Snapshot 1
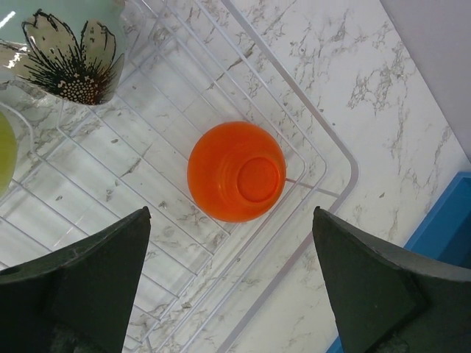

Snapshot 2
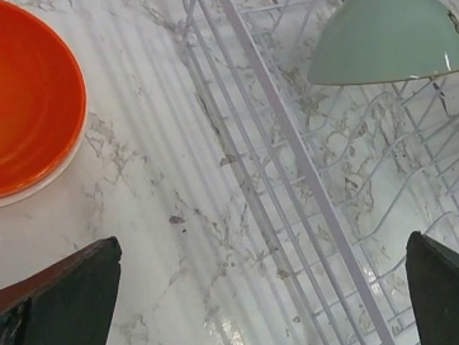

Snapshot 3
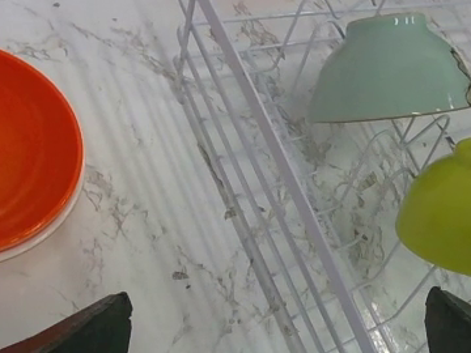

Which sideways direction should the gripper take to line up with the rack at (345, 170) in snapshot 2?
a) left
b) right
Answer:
b
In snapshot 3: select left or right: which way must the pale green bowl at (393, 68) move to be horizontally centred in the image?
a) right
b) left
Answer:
b
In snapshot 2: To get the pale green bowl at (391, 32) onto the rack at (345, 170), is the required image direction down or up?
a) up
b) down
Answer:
b
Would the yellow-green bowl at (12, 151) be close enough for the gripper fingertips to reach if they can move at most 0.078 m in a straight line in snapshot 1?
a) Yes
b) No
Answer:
b
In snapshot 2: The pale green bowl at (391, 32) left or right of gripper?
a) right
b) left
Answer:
a
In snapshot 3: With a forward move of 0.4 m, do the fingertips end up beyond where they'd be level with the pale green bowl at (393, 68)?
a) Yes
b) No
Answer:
a
